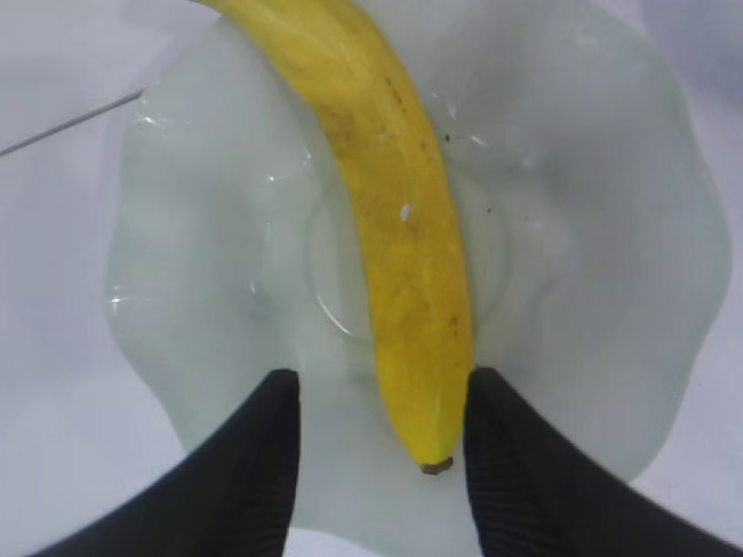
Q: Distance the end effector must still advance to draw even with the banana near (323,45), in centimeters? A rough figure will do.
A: Around 11 centimeters
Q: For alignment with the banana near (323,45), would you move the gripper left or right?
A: Left
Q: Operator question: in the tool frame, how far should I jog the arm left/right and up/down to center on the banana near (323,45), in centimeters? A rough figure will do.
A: Left by 2 centimeters, then up by 7 centimeters
